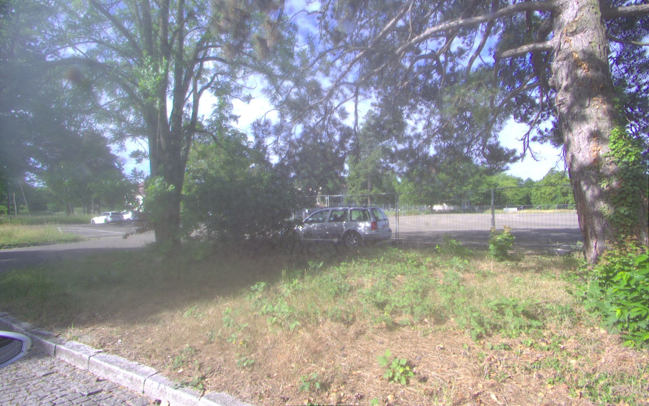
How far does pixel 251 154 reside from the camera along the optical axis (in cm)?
1165

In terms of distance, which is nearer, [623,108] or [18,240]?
[623,108]

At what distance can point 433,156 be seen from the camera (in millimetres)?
12695

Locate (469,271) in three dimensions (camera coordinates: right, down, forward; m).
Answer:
(2.63, 1.09, 6.03)

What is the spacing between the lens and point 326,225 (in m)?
11.8

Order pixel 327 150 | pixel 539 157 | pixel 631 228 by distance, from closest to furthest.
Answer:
pixel 631 228
pixel 327 150
pixel 539 157

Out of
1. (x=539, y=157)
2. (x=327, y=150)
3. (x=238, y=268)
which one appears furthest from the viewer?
(x=539, y=157)

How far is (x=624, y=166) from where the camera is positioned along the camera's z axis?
14.4 ft

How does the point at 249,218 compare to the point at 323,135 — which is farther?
the point at 323,135

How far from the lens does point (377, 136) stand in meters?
11.7

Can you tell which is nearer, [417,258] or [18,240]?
[417,258]

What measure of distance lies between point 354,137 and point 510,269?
4.96 m

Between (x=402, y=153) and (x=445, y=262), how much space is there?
22.2 feet

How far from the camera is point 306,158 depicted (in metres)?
8.84

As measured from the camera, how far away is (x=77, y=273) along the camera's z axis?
6.29 meters

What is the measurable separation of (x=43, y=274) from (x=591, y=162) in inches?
378

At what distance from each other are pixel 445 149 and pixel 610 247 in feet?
31.5

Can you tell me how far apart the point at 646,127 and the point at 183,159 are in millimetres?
13128

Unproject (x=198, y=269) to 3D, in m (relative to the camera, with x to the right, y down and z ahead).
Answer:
(-2.82, 1.30, 7.42)

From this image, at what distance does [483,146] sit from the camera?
1119cm

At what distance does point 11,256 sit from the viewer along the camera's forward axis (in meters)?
11.0

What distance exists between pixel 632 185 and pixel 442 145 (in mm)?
8529

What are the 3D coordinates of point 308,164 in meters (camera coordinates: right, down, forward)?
(-0.43, -1.12, 8.74)
